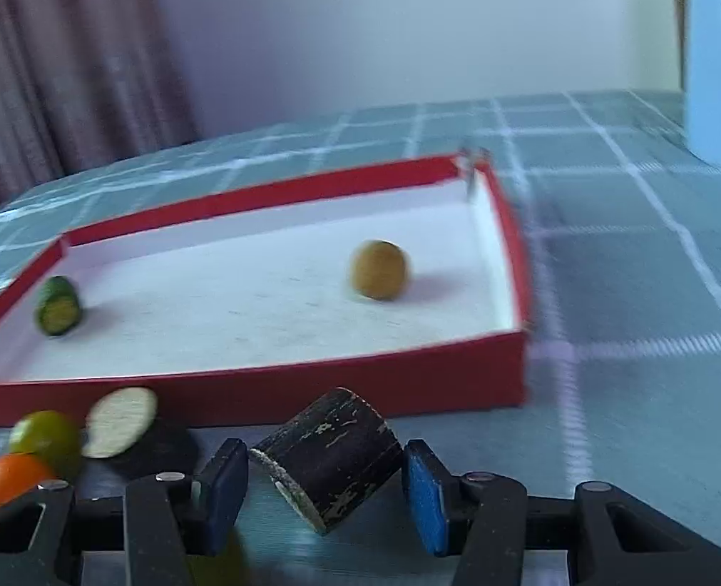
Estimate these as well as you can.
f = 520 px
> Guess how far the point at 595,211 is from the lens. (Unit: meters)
0.312 m
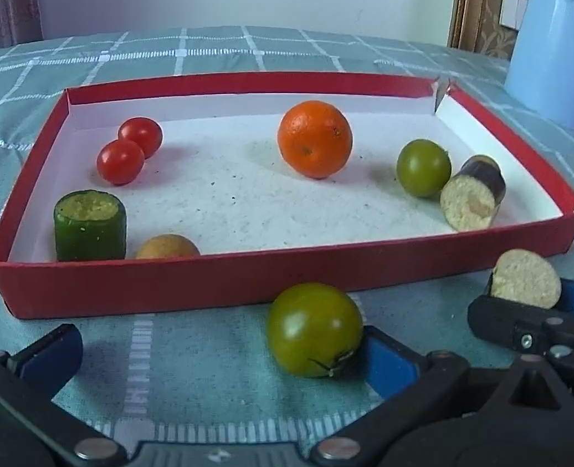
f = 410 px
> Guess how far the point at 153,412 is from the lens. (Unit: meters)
0.127 m
